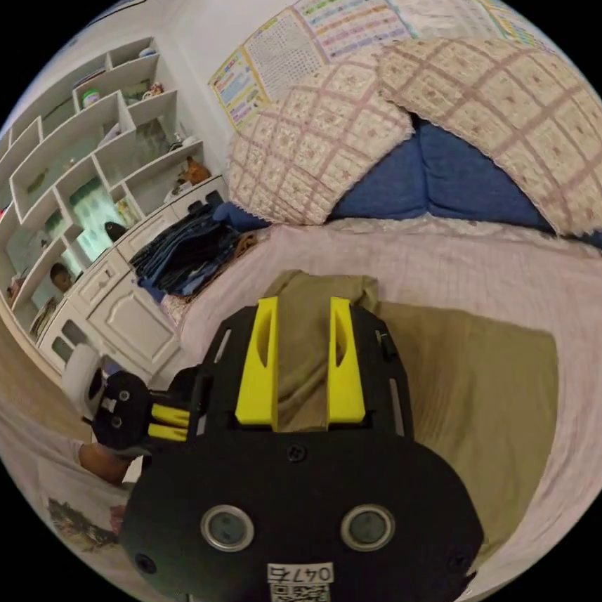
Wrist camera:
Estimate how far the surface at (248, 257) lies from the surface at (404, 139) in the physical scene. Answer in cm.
about 60 cm

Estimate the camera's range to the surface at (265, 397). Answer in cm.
about 7 cm

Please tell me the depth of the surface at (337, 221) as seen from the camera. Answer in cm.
about 62 cm

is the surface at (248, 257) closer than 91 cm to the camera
yes

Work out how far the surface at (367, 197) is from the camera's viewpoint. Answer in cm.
about 50 cm

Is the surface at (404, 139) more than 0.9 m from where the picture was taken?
no

